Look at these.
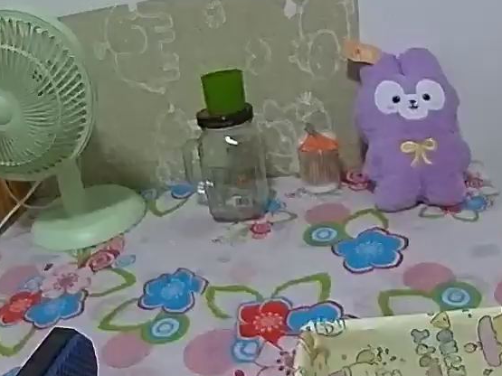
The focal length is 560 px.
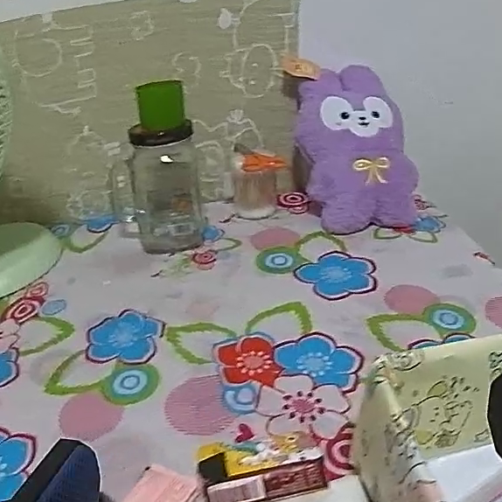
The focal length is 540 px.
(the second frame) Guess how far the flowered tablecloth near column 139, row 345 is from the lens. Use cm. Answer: approx. 44.9cm
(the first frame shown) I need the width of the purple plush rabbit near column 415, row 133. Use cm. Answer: approx. 12.5cm
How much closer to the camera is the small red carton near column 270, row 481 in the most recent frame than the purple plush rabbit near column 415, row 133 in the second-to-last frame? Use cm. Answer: 39.3cm
